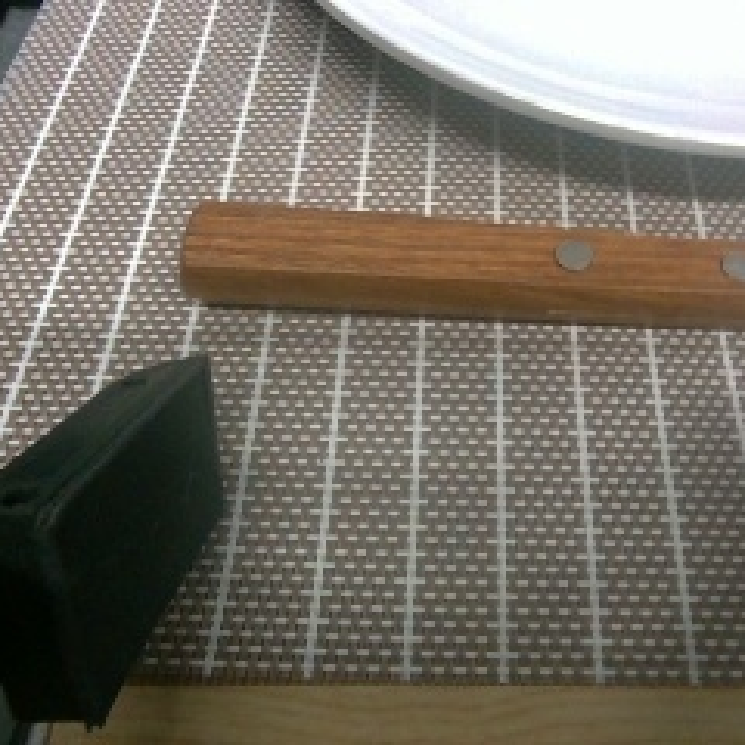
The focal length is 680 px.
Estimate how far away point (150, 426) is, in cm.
7.3
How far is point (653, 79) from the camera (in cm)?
14.2
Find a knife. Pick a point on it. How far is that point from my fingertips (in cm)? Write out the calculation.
Where the fingertips would meet: pixel (504, 417), depth ≈ 11.4 cm
Knife: pixel (271, 256), depth ≈ 10.5 cm
Ahead = object depth - fingertip depth = 10.5 - 11.4 = -0.9 cm
Right of the fingertips ≈ -3.7 cm
Down from the fingertips ≈ -2.6 cm
Distance = √(ahead² + right² + down²) = √((-0.9)² + (-3.7)² + (-2.6)²) = 4.6 cm
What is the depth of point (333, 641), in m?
0.09
